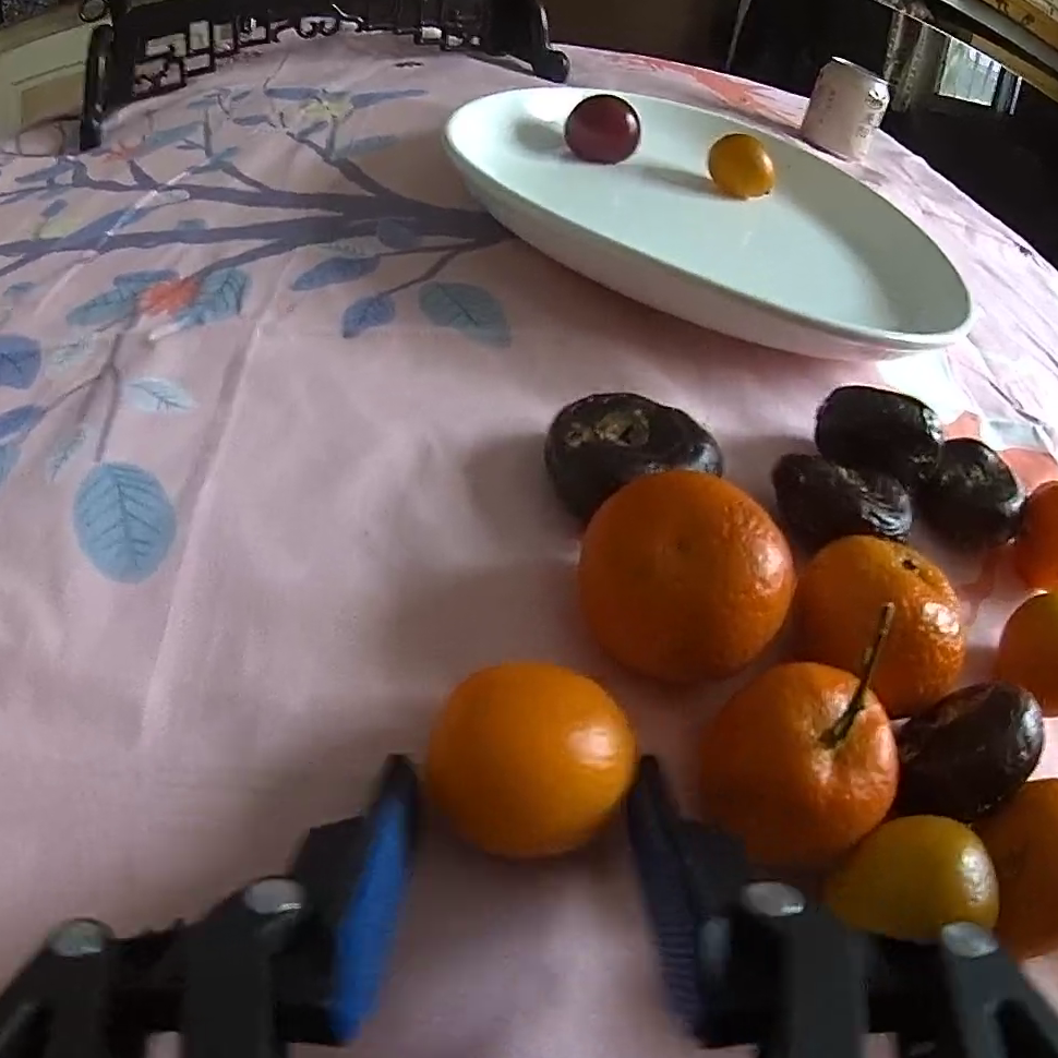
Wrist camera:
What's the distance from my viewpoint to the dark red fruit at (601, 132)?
11.0 inches.
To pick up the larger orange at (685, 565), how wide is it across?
1.7 inches.
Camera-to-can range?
15.5 inches.
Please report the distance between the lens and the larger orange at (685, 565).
4.9 inches.
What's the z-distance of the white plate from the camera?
10.7 inches.
